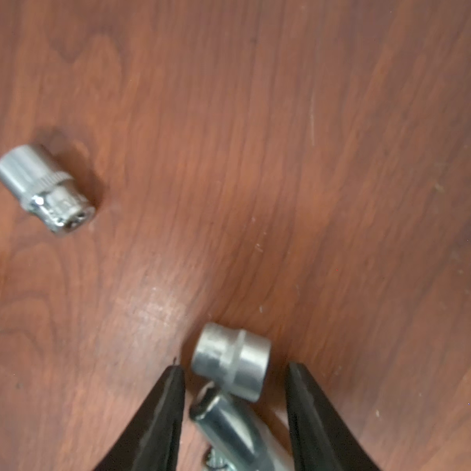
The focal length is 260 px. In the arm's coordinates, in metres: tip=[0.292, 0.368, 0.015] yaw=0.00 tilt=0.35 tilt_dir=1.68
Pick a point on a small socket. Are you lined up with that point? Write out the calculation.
Small socket: pixel (47, 193)
Spot straight below the gripper: (239, 382)
Error right in the image ≈ -0.060 m
Error up in the image ≈ 0.062 m
Image right, in the arm's axes = (cos(yaw), sin(yaw)) = (cos(0.00), sin(0.00)) = (1.000, 0.000)
Image up, in the arm's axes = (-sin(yaw), cos(yaw)) = (0.000, 1.000)
Move = error right × image right + error up × image up = -0.060 × (1.000, 0.000) + 0.062 × (0.000, 1.000) = (-0.060, 0.062) m
Goal = tip + move = (0.292, 0.368) + (-0.060, 0.062) = (0.232, 0.430) m
Length of the move = √((-0.060)² + 0.062²) = 0.086 m
Lined up (within 0.02 m)? 0.086 ≥ 0.02, so no
